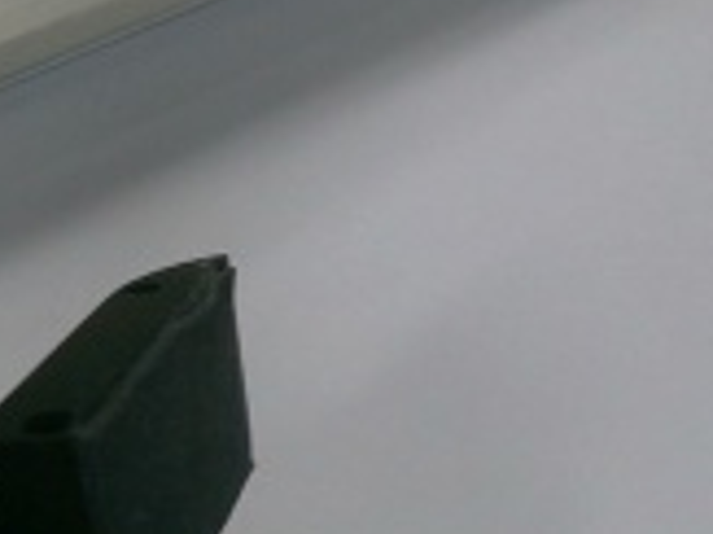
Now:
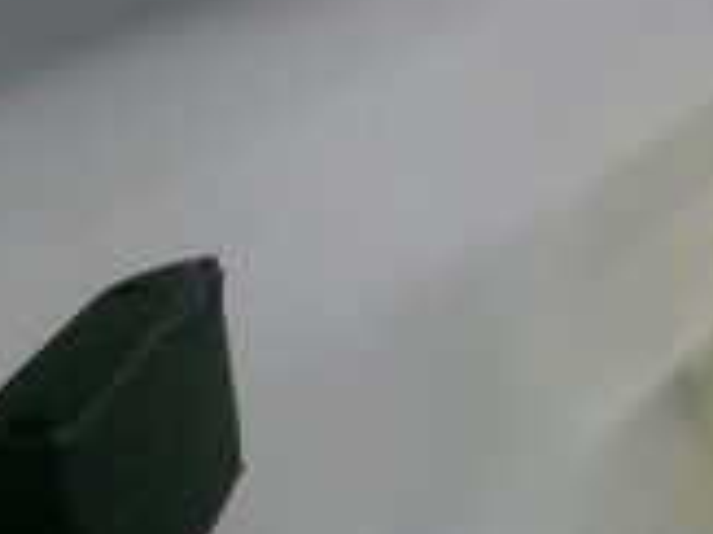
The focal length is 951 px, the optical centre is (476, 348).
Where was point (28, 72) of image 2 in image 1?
[9, 245]
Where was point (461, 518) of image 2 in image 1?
out of view
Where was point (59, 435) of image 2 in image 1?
on the gripper
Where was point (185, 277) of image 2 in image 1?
on the gripper
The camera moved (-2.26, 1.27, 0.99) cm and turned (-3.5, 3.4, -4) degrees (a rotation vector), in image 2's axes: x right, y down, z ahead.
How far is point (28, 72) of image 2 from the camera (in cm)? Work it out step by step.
In image 1: (9, 245)
Lens distortion: small
Without the rotation = (9, 245) rotated by (3.5, -3.4, 4) degrees = (-57, 146)
Shift in x = -57 - 28 = -85 px
Pixels from centre = -57 - 476 = -533 px
Depth = (focal length * move right - pixels from centre * move ahead) / shift = (951 * (-2.26) - (-533) * 0.99) / (-85) = (-2149.26 - (-527.67)) / (-85) = -1621.59 / (-85) = 19.1 cm
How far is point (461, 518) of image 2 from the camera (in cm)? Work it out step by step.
In image 1: out of view, so can't triangulate
Depth ~ 17.0 cm
